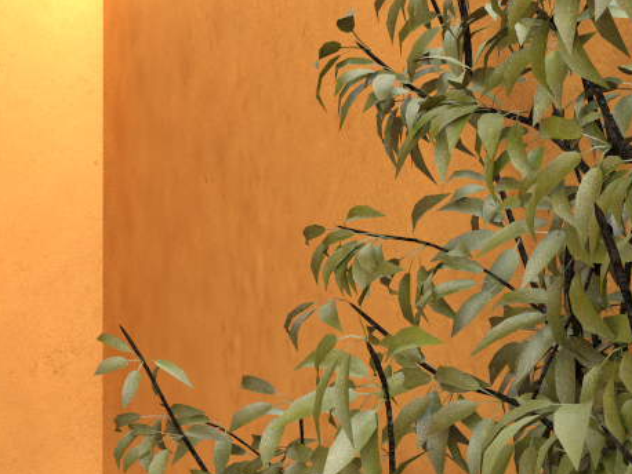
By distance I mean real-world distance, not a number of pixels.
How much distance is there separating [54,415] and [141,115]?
129 cm

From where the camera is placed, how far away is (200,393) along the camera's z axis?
3433 millimetres

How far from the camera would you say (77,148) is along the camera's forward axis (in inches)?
178

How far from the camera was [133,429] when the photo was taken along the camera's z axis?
6.16 feet

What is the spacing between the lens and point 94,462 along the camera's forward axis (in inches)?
183

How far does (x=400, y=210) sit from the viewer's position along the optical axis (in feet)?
7.32

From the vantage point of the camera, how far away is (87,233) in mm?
4576

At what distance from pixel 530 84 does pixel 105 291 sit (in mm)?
2992

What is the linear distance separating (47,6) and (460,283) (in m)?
3.28

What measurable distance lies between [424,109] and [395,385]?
1.05 ft

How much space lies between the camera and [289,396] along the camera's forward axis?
9.15 feet

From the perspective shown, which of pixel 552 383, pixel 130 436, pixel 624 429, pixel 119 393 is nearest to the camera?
pixel 624 429

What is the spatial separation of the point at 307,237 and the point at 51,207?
2.94m

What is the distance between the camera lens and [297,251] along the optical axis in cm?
271

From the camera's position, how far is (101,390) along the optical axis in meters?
4.64

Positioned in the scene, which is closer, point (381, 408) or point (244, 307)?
point (381, 408)

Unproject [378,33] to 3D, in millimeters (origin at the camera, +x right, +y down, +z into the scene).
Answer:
(118, -382, 2293)

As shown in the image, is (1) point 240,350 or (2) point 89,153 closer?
(1) point 240,350

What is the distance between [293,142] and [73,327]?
6.98ft

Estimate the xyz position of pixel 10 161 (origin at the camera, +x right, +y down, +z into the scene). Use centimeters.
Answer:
(-113, -28, 444)

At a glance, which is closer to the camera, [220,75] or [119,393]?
[220,75]

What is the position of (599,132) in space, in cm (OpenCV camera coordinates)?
(31, -11, 135)

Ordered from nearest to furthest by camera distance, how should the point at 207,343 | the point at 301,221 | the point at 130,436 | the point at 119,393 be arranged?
1. the point at 130,436
2. the point at 301,221
3. the point at 207,343
4. the point at 119,393
